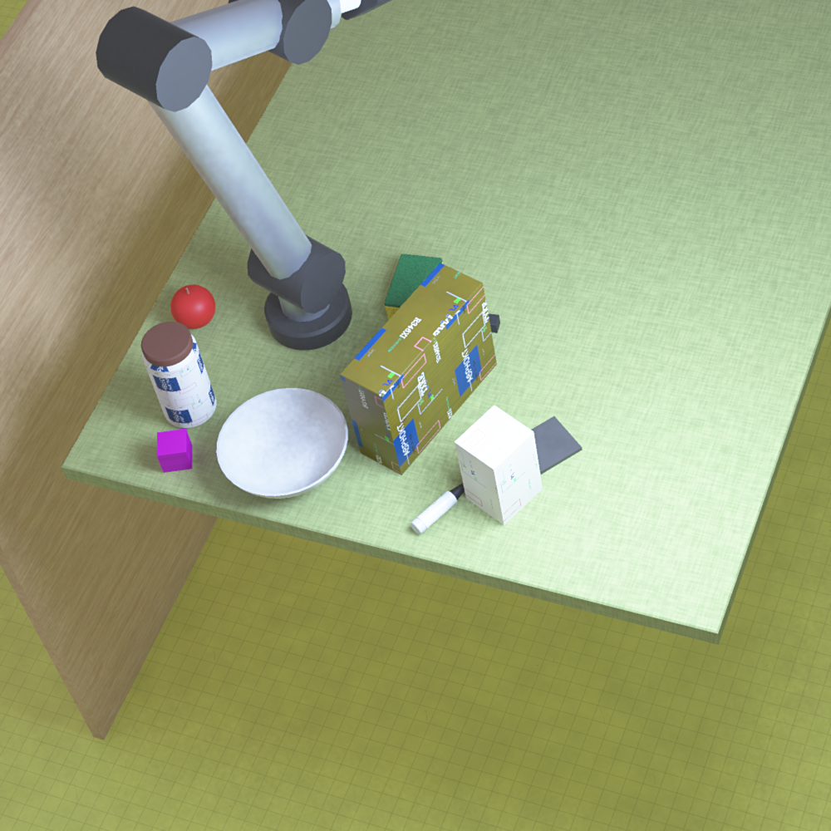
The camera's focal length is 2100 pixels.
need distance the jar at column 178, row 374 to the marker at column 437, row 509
Approximately 0.38 m.

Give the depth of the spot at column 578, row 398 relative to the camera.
Approximately 2.72 m.

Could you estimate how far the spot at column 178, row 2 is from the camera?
Approximately 3.17 m.

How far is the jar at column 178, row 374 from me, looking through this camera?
Approximately 2.69 m.

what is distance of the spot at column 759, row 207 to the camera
Approximately 2.88 m.

